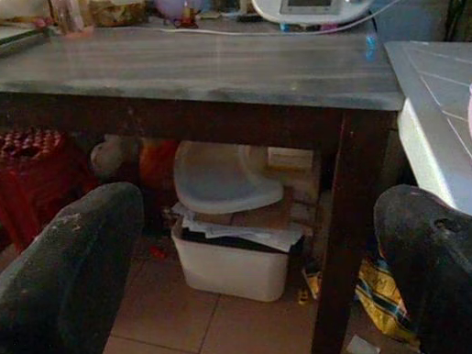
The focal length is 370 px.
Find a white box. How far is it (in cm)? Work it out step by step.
Location: (220, 270)
Edge pixels: (178, 251), (284, 285)
Span in the image = √((284 − 178)² + (285 − 251)²) = 111 px
Physical span ≈ 29.4 cm
Depth = focal length × physical span / span in the image = 370 × 29.4 / 111 = 98.0 cm
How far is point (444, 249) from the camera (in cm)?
7.1
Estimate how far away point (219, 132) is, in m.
0.53
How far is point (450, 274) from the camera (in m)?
0.07
